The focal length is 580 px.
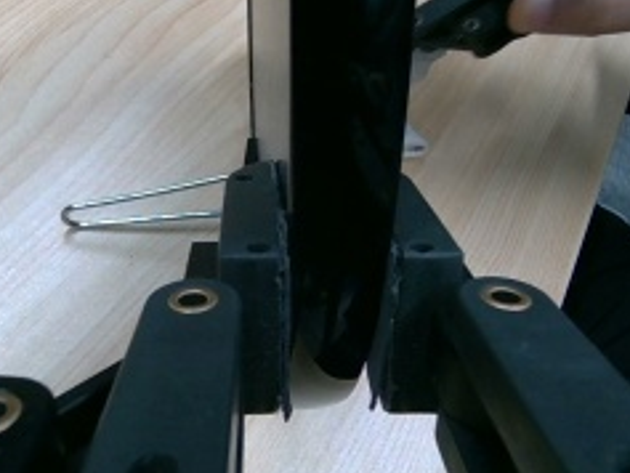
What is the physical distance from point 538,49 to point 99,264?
29.5 cm

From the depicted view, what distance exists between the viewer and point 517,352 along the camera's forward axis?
0.221 feet

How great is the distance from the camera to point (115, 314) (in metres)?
0.199

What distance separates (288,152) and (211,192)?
0.161 metres

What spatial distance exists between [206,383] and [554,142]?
0.298 m

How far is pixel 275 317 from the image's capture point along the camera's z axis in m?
0.084

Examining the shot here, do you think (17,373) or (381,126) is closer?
(381,126)

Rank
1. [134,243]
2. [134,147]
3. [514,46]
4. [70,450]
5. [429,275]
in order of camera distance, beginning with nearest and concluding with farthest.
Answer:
[70,450], [429,275], [134,243], [134,147], [514,46]

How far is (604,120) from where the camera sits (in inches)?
13.35

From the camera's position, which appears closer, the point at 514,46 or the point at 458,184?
the point at 458,184

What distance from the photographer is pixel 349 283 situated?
87 mm

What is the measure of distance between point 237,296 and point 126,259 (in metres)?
0.147

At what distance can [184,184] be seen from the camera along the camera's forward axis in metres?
0.237

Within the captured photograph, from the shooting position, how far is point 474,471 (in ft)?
0.245

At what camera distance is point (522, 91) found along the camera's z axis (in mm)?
335

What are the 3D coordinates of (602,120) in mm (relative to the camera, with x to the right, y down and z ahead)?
(162, -66, 338)

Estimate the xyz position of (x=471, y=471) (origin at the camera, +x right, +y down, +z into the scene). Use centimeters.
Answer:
(2.0, 3.0, 7.5)
